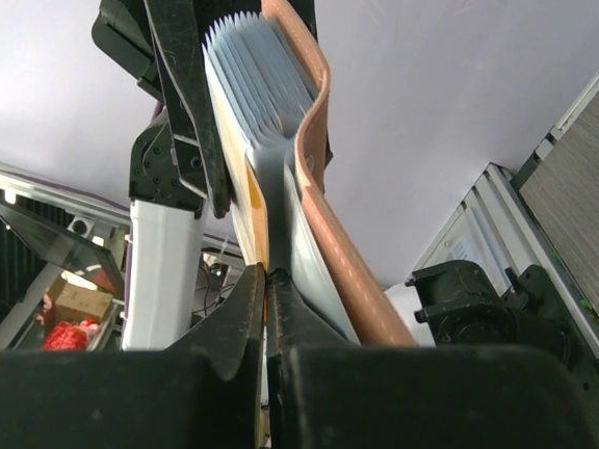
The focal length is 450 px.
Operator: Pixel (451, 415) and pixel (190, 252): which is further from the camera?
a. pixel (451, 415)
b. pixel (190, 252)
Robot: b. pixel (190, 252)
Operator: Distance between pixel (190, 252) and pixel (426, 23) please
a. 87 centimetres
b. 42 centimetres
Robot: b. 42 centimetres
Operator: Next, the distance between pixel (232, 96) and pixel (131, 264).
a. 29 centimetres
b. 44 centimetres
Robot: a. 29 centimetres
